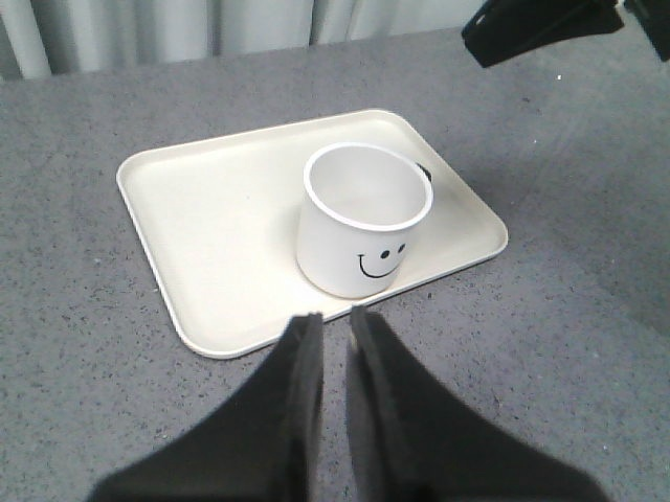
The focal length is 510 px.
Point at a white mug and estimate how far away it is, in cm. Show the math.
Location: (369, 194)
Opposite edges: (357, 297), (372, 144)
Size in the image = √((372 - 357)² + (297 - 144)²) = 154 px
Physical size ≈ 11.8 cm
Depth = focal length × physical size / size in the image = 510 × 11.8 / 154 = 39.1 cm
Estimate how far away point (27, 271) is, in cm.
37.3
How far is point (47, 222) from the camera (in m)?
0.406
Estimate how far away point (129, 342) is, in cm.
34.8
